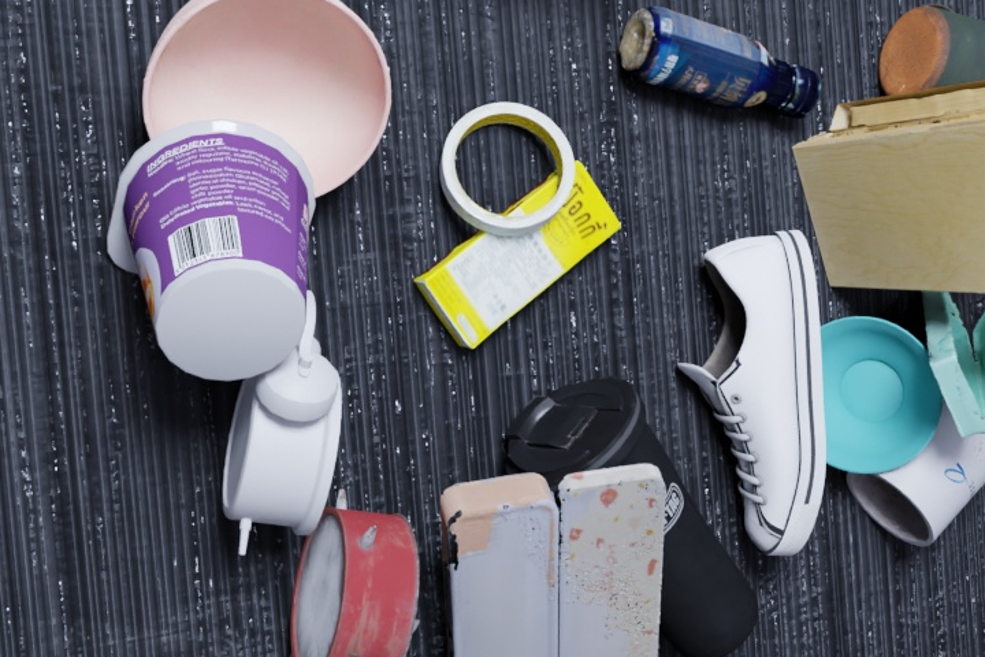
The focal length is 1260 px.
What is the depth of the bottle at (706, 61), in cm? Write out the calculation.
Edges: (621, 34), (816, 103)
Physical size parallel to the image plane ~ 15.7 cm
Size in pixels = sqrt((816 - 621)**2 + (103 - 34)**2) = 207 px
Distance = focal length * physical size / size in pixels = 1260 * 15.7 / 207 = 95.6 cm
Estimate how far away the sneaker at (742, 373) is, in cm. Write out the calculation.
Edges: (752, 235), (767, 555)
Physical size parallel to the image plane ~ 24.2 cm
Size in pixels = sqrt((767 - 752)**2 + (555 - 235)**2) = 320 px
Distance = focal length * physical size / size in pixels = 1260 * 24.2 / 320 = 95.3 cm
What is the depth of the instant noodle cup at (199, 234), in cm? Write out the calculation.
Edges: (217, 120), (218, 381)
Physical size parallel to the image plane ~ 15.4 cm
Size in pixels = sqrt((218 - 217)**2 + (381 - 120)**2) = 261 px
Distance = focal length * physical size / size in pixels = 1260 * 15.4 / 261 = 74.3 cm
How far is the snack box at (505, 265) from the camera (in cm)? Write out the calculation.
Edges: (438, 319), (602, 193)
Physical size parallel to the image plane ~ 14.8 cm
Size in pixels = sqrt((602 - 438)**2 + (319 - 193)**2) = 207 px
Distance = focal length * physical size / size in pixels = 1260 * 14.8 / 207 = 90.1 cm
